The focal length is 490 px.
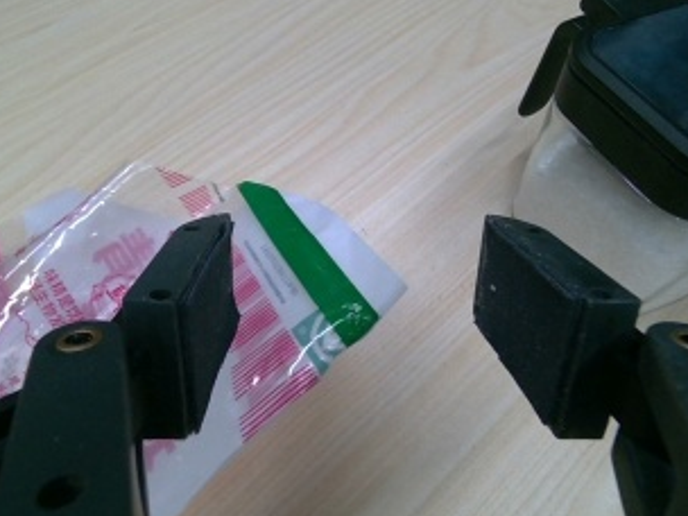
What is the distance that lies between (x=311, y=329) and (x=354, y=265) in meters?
0.02

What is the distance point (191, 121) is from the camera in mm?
274

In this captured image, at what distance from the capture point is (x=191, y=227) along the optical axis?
98 mm

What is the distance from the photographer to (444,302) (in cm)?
20.8

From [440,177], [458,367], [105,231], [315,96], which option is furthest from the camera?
[315,96]

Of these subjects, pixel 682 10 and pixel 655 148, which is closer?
pixel 655 148

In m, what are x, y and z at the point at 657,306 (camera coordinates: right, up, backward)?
(0.124, -0.019, -0.198)

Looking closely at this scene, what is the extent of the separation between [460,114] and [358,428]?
0.18 metres

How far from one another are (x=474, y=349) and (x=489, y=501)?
0.05 meters

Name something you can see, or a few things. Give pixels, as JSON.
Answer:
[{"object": "pink packet", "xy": [71, 311]}]

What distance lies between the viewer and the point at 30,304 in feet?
0.52

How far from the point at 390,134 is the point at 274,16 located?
136 millimetres

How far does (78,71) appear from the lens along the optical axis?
0.30 metres

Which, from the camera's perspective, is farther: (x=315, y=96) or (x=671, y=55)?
(x=315, y=96)

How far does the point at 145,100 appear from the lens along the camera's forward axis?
0.935ft

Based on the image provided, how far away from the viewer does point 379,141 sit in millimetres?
260

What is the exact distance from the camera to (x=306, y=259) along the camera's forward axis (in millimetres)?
145

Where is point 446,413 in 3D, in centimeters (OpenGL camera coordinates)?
(3.8, -5.7, -18.3)
